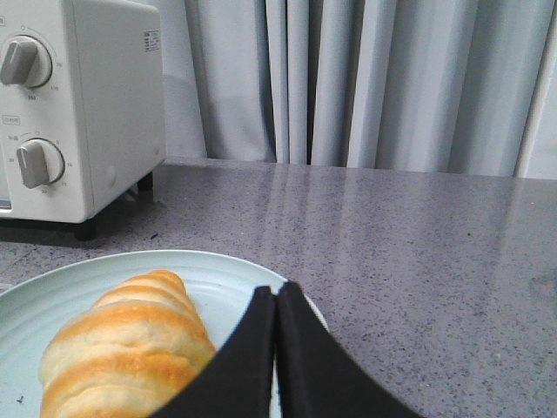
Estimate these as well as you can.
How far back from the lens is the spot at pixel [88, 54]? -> 33.4 cm.
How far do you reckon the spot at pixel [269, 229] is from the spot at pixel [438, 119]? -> 37.1 cm.
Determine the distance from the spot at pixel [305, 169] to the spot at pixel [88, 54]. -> 36.9 cm.
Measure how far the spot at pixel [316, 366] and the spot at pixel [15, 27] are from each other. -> 33.9 cm.
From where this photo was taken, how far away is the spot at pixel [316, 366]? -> 7.4 cm.
